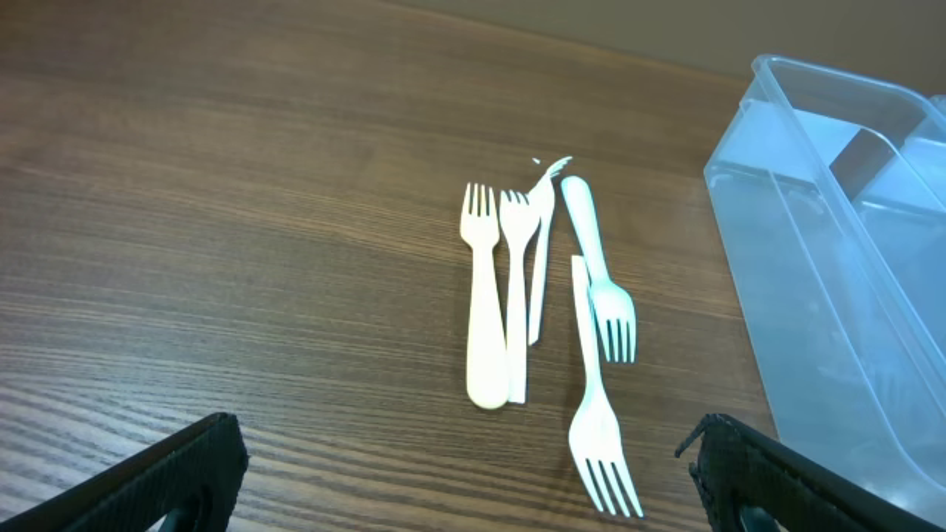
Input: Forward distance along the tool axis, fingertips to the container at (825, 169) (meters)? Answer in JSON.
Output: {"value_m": 0.184}
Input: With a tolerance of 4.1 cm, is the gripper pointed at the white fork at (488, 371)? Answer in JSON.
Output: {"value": false}
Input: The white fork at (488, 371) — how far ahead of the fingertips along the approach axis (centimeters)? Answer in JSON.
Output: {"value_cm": 12.7}
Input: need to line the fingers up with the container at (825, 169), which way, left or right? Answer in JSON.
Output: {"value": "right"}
